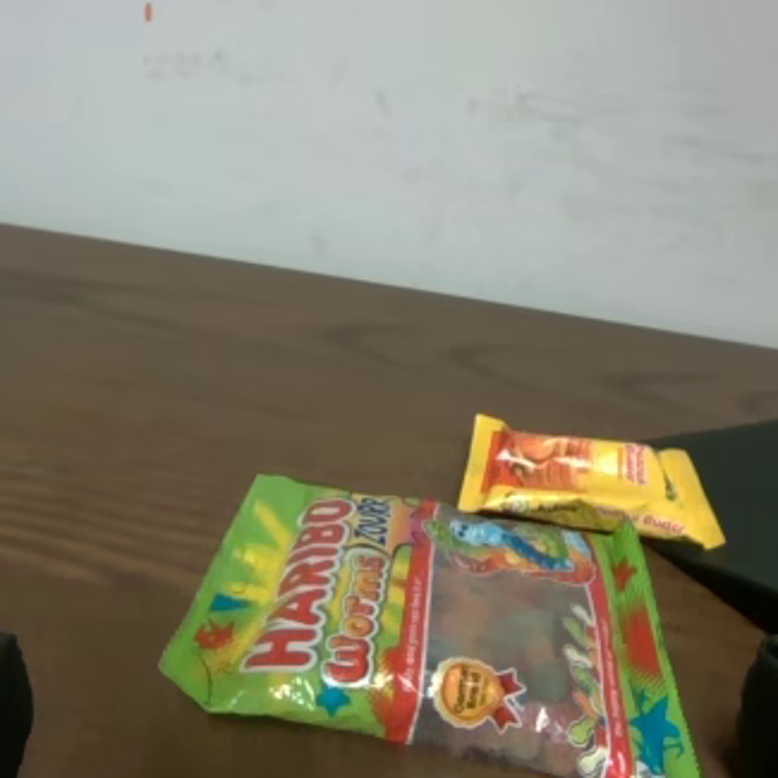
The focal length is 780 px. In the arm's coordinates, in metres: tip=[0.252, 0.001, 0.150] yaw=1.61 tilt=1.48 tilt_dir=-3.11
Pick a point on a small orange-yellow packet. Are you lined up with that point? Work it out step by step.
Small orange-yellow packet: pixel (590, 484)
Spot straight below the gripper: below the picture
Gap right in the picture ~ 0.123 m
Gap up in the picture ~ 0.237 m
Picture right, in the arm's axes = (cos(yaw), sin(yaw)) = (cos(1.61), sin(1.61)) = (-0.039, 0.999)
Picture up, in the arm's axes = (-sin(yaw), cos(yaw)) = (-0.999, -0.039)
Move = gap right * picture right + gap up * picture up = 0.123 * (-0.039, 0.999) + 0.237 * (-0.999, -0.039) = (-0.242, 0.114) m
New position = tip + move = (0.252, 0.001) + (-0.242, 0.114) = (0.010, 0.115) m
Length of the move = sqrt((-0.242)**2 + 0.114**2) = 0.268 m
Lined up (within 0.02 m)? 0.268 >= 0.02, so no
